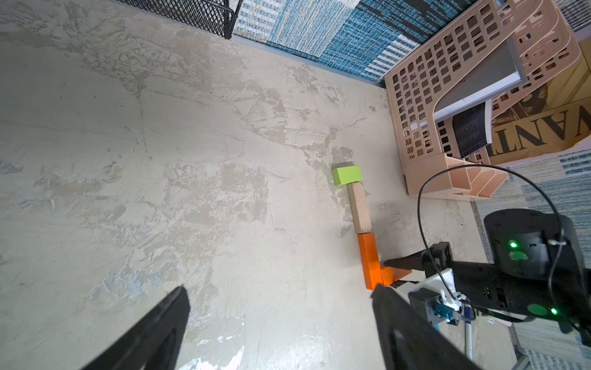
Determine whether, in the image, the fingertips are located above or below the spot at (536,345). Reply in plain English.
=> In the image, the fingertips are above the spot at (536,345).
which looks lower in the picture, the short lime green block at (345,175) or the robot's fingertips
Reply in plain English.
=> In the picture, the robot's fingertips appear lower than the short lime green block at (345,175).
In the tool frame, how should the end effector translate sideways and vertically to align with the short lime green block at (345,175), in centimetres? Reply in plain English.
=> In the gripper's frame, pointing the fingers straight at the short lime green block at (345,175) calls for a shift of 10.6 cm to the right and 7.9 cm down.
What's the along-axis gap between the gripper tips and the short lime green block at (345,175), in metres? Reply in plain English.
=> In the pointing direction, the distance still to close between the jaws and the short lime green block at (345,175) is 0.288 m.
